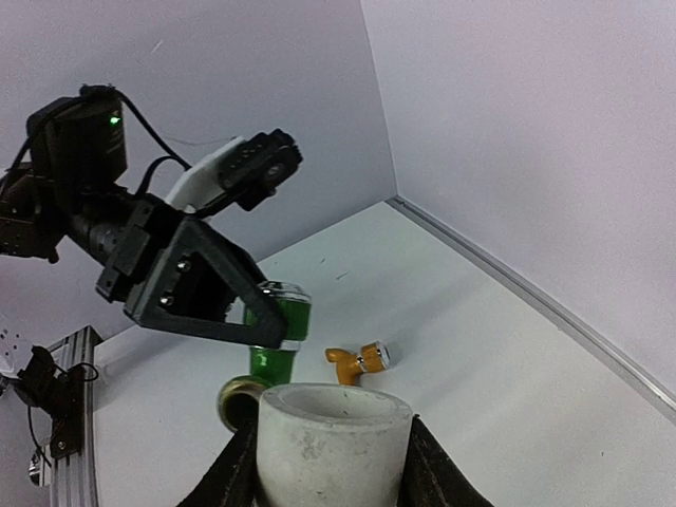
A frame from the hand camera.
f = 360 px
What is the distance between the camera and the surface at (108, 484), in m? 0.392 m.
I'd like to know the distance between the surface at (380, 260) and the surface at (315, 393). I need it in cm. 56.5 cm.
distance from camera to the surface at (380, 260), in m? 0.645 m.
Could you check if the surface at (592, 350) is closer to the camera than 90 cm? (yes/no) Yes.
